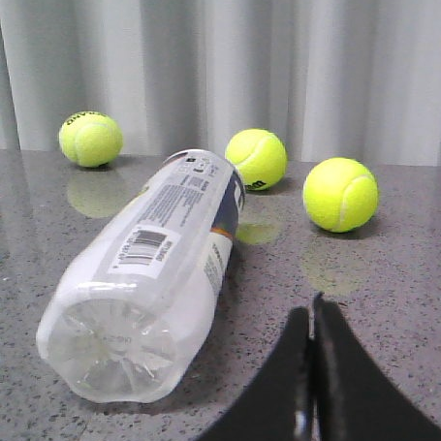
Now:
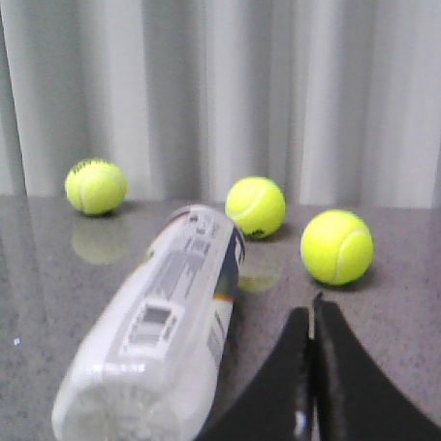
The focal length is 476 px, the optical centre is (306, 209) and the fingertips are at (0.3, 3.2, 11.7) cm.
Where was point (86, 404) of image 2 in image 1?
[73, 322]
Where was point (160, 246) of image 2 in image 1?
[155, 182]
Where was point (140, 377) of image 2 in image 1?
[130, 293]
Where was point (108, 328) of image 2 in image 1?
[97, 249]
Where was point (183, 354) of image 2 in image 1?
[178, 275]
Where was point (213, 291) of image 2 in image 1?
[212, 223]
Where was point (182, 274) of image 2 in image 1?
[178, 205]
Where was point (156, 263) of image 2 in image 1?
[151, 194]
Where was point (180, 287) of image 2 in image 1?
[176, 216]
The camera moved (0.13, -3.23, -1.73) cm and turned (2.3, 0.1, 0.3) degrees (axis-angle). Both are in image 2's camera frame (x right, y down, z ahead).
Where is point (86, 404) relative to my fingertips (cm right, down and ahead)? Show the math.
In image 1: (73, 322)
Lens distortion: small
Without the rotation = (73, 322) rotated by (-2.3, -0.1, -0.3) degrees = (70, 344)
Disparity in y = 344 - 404 = -60 px
Pixels from centre = 344 - 209 = 135 px
Depth = (focal length · move down - pixels from centre · move ahead) / disparity = (476 · (-3.23) - 135 · (-1.73)) / (-60) = (-1537.48 - (-233.55)) / (-60) = -1303.93 / (-60) = 21.7 cm
Right of the camera ≈ -9.9 cm
Down from the camera ≈ 8.8 cm
From the fingertips = (right, down, depth) - fingertips = (-9.9, 8.8, 21.7) - (0.3, 3.2, 11.7) = (-10.2, 5.6, 10.0) cm
Between the fingers? no
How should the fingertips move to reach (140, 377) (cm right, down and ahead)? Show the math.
In image 1: (130, 293)
Lens distortion: small
Without the rotation = (130, 293) rotated by (-2.3, -0.1, -0.3) degrees = (128, 314)
Disparity in y = 314 - 377 = -63 px
Pixels from centre = 314 - 209 = 105 px
Depth = (focal length · move down - pixels from centre · move ahead) / disparity = (476 · (-3.23) - 105 · (-1.73)) / (-63) = (-1537.48 - (-181.65)) / (-63) = -1355.83 / (-63) = 21.5 cm
Right of the camera = (x - centre x) · depth / focal length = (140 - 306) · 21.5 / 476 = -7.5 cm
Down from the camera = (y - centre y) · depth / focal length = (377 - 209) · 21.5 / 476 = 7.6 cm
From the fingertips = (right, down, depth) - fingertips = (-7.5, 7.6, 21.5) - (0.3, 3.2, 11.7) = (-7.8, 4.4, 9.8) cm
Between the fingers? no
